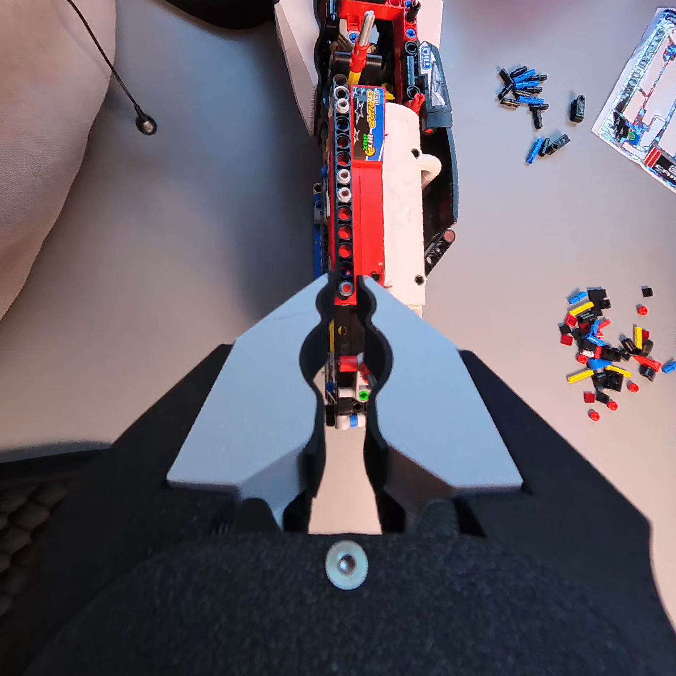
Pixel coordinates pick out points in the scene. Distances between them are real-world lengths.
[request] What's the length of the vector from the spot at (486, 112) to the spot at (552, 206)?
[reply] approximately 4.0 in
[request] What's the length of the vector from the spot at (652, 376) to the spot at (387, 498)?
[reply] approximately 10.0 in
[request] What's the length of the vector from the spot at (244, 309) to the spot at (655, 271)?
[reply] approximately 14.4 in
[request] camera to the spot at (655, 271) distance pls
[reply] approximately 12.5 in
[request] Given the spot at (454, 180) and the spot at (552, 206), return the one closer to the camera.
[reply] the spot at (454, 180)
[request] How far does the camera sit from the spot at (387, 498)?
[reply] approximately 10.9 in
